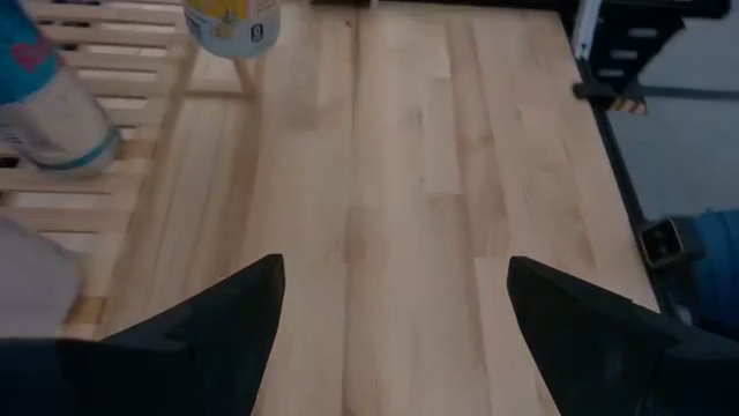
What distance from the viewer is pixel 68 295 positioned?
0.630 ft

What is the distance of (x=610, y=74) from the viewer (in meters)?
0.559

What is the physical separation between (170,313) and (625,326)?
0.270 feet

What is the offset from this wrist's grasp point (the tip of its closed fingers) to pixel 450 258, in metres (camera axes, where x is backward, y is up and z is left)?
(-0.301, -0.032, -0.076)

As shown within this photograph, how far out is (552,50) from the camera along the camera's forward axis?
578 mm

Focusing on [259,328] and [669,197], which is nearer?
[259,328]

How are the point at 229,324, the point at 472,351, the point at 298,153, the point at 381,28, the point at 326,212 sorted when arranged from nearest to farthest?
the point at 229,324, the point at 472,351, the point at 326,212, the point at 298,153, the point at 381,28

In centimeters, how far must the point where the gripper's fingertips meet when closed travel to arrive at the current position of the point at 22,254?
17.4

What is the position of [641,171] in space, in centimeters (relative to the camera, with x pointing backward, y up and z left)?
(-48.1, 5.2, -35.0)

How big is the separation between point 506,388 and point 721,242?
0.873 feet

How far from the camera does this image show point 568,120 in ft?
1.687

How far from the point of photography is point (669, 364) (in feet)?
0.190

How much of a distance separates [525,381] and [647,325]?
13.44 inches

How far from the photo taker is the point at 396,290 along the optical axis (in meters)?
0.390

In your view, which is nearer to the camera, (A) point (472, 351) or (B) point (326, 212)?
(A) point (472, 351)

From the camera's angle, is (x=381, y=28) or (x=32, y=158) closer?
(x=32, y=158)

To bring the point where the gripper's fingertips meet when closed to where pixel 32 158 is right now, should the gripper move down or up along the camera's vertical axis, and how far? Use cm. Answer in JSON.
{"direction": "up", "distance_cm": 5.0}

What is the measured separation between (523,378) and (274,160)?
358 mm

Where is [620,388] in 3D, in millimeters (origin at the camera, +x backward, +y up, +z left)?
(-68, -32, -46)

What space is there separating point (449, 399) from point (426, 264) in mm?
133

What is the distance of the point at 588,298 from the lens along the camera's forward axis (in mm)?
78

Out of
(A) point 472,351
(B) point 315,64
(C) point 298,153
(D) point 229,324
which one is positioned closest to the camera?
(D) point 229,324

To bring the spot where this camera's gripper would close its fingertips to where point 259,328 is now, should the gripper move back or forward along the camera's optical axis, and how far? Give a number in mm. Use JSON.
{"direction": "back", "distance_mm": 25}

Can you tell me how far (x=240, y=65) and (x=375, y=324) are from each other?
0.346 meters

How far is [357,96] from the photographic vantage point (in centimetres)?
50.5

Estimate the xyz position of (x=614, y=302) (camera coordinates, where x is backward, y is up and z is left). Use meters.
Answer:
(-0.077, -0.019, -0.050)

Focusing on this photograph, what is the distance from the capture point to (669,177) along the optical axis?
0.478 m
